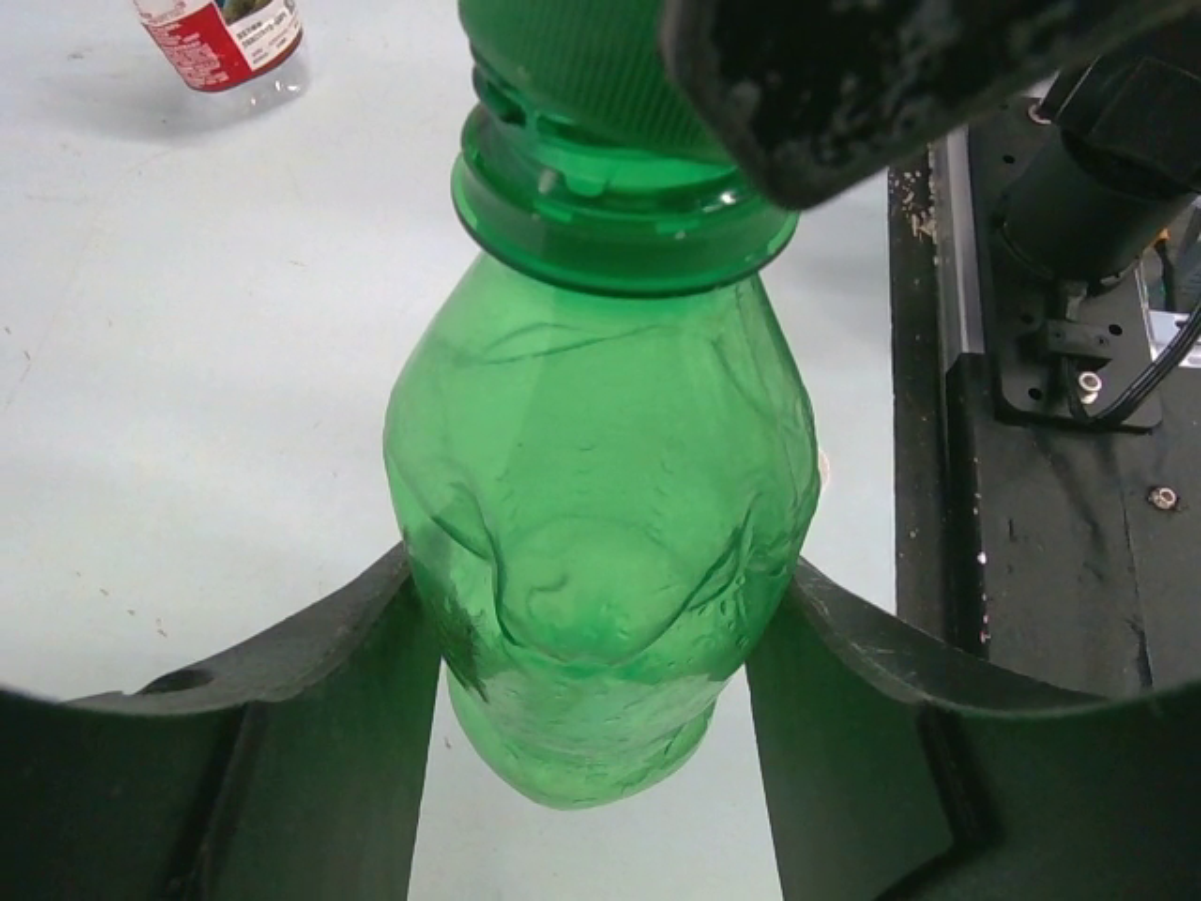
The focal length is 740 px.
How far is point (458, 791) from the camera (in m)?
0.26
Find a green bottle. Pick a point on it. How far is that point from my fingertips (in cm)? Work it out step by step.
Where the fingertips would meet: at (597, 543), depth ≈ 14.9 cm
Green bottle: at (603, 451), depth ≈ 7.9 cm
Ahead = object depth − fingertip depth = 7.9 − 14.9 = -7.0 cm
Right of the fingertips ≈ 0.1 cm
Down from the fingertips ≈ -1.8 cm
Distance = √(ahead² + right² + down²) = √((-7.0)² + 0.1² + (-1.8)²) = 7.2 cm
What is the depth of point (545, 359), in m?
0.08
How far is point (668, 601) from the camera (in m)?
0.09
